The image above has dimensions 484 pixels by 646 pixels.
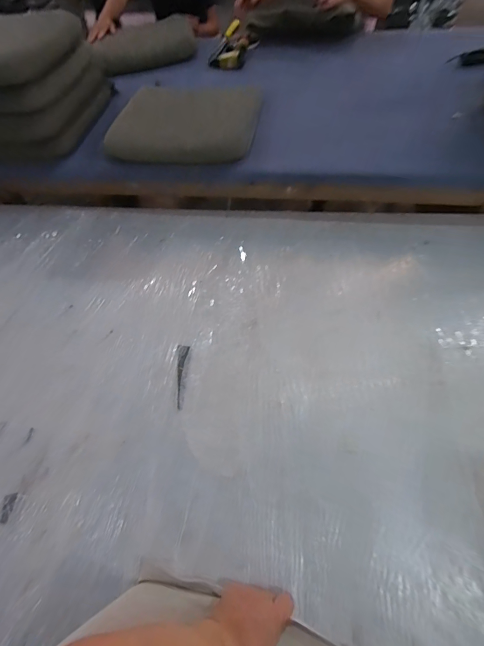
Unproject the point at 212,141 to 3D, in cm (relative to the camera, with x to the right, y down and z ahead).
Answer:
(-8.5, -53.2, 95.7)

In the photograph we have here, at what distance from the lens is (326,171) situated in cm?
96.9

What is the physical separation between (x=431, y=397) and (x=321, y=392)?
0.739ft

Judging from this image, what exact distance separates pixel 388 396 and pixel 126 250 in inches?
32.18

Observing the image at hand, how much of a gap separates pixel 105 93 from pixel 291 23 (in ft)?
2.530

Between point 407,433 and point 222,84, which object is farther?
point 222,84

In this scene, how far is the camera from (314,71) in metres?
1.266

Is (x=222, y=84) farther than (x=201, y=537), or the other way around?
(x=222, y=84)

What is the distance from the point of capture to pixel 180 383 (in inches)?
28.97

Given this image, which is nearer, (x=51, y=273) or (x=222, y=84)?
(x=51, y=273)

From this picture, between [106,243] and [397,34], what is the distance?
135.6 cm

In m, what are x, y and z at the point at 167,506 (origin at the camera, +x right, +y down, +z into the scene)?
(-0.139, 0.343, 0.612)

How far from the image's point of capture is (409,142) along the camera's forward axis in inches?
37.29

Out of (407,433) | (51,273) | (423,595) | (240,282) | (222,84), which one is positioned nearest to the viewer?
(423,595)

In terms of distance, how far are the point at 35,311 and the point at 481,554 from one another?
3.602 ft

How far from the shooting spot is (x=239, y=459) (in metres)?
0.644

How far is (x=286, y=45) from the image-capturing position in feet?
4.365

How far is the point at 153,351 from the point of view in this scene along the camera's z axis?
796mm

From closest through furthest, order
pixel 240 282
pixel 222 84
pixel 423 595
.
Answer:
1. pixel 423 595
2. pixel 240 282
3. pixel 222 84

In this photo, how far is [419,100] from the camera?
1077mm

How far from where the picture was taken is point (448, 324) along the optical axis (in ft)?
2.532

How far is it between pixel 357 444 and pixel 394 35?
60.32 inches

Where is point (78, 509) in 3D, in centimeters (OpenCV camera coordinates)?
(-31.3, 35.7, 62.4)
